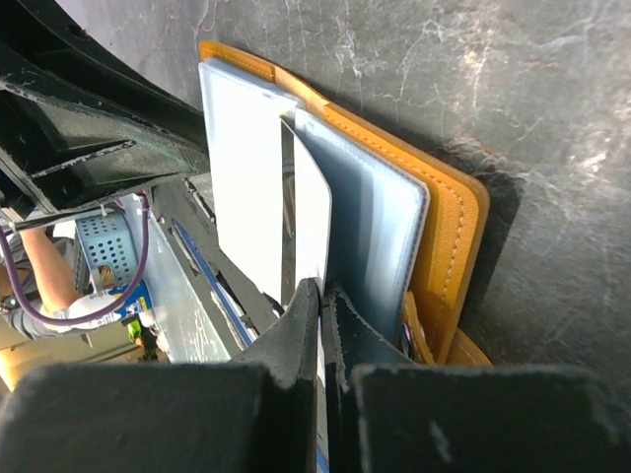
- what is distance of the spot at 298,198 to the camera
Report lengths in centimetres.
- 14.1cm.
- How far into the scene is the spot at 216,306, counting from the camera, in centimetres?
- 33.5cm.
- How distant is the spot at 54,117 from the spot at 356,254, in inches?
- 6.2in.
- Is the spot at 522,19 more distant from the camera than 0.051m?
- Yep.
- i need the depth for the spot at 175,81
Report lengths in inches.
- 10.8in.
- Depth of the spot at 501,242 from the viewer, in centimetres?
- 9.0cm.
